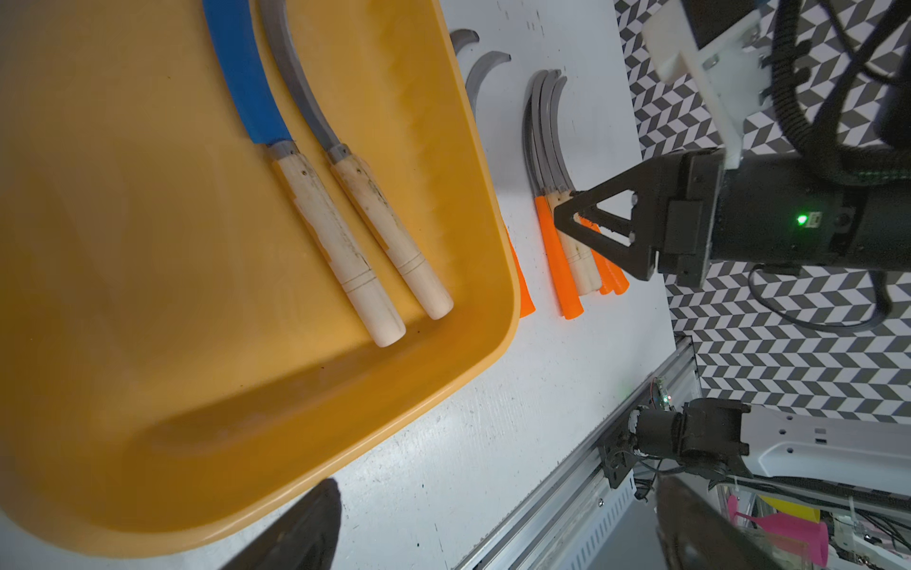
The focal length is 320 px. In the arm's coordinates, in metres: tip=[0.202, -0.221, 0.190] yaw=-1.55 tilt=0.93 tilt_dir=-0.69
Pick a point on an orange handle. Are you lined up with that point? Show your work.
Orange handle: pixel (564, 286)
Where the gripper would land if lowered vertically: (335, 422)
Gap right in the picture ≈ 0.268 m
Gap up in the picture ≈ 0.117 m
Picture right, in the arm's axes = (cos(yaw), sin(yaw)) = (cos(-1.55), sin(-1.55)) = (0.021, -1.000)
Picture up, in the arm's axes = (-sin(yaw), cos(yaw)) = (1.000, 0.021)
Move = gap right · picture right + gap up · picture up = 0.268 · (0.021, -1.000) + 0.117 · (1.000, 0.021) = (0.123, -0.266) m
New position = tip + move = (0.202, -0.221) + (0.123, -0.266) = (0.325, -0.487) m
Distance to move = √(0.123² + (-0.266)²) = 0.293 m
Lined up (within 0.02 m)? 0.293 ≥ 0.02, so no
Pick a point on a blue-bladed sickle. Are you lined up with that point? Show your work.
Blue-bladed sickle: pixel (229, 18)
Where the gripper would land if lowered vertically: (335, 422)
Gap right in the picture ≈ -0.072 m
Gap up in the picture ≈ 0.222 m
Picture right, in the arm's axes = (cos(yaw), sin(yaw)) = (cos(-1.55), sin(-1.55)) = (0.021, -1.000)
Picture up, in the arm's axes = (-sin(yaw), cos(yaw)) = (1.000, 0.021)
Move = gap right · picture right + gap up · picture up = -0.072 · (0.021, -1.000) + 0.222 · (1.000, 0.021) = (0.220, 0.077) m
New position = tip + move = (0.202, -0.221) + (0.220, 0.077) = (0.422, -0.144) m
Distance to move = √(0.220² + 0.077²) = 0.233 m
Lined up (within 0.02 m)? 0.233 ≥ 0.02, so no
